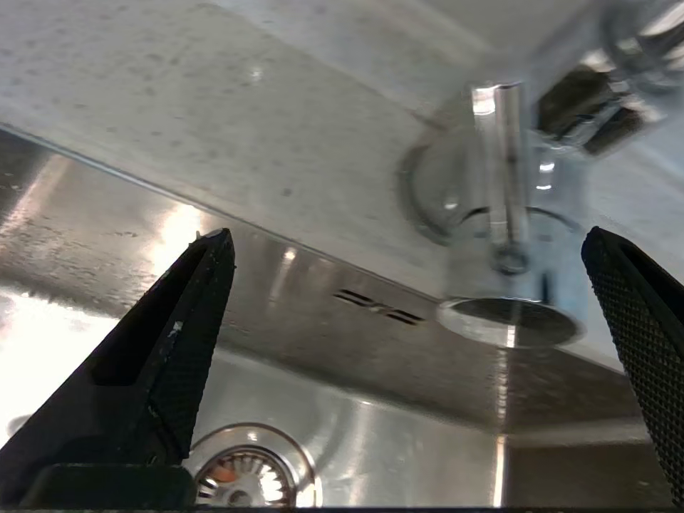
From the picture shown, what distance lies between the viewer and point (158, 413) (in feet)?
0.26

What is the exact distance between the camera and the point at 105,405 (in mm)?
74

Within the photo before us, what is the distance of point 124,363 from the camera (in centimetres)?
8.3

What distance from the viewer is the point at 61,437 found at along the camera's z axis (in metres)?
0.07

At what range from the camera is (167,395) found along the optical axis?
0.269 feet

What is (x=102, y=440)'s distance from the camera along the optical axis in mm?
68
